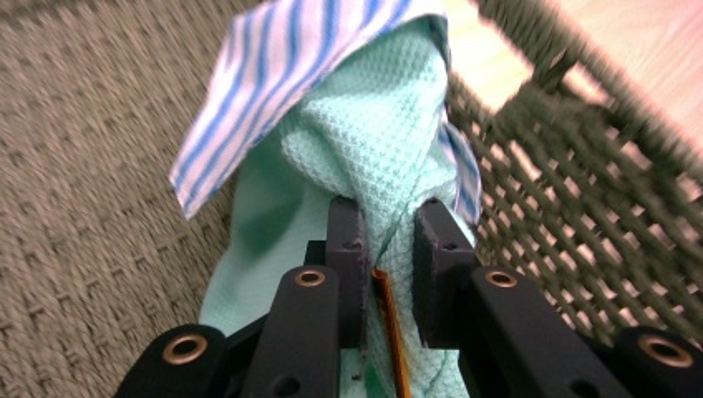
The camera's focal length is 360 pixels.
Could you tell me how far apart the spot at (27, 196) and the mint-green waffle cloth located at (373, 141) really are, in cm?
about 17.2 cm

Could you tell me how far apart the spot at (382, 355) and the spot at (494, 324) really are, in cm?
about 4.2 cm

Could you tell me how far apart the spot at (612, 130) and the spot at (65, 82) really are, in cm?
about 25.0 cm

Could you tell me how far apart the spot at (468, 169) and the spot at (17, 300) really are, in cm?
about 20.0 cm

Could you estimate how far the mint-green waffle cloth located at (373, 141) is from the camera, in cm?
about 9.6 cm

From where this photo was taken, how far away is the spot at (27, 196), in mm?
about 166 mm

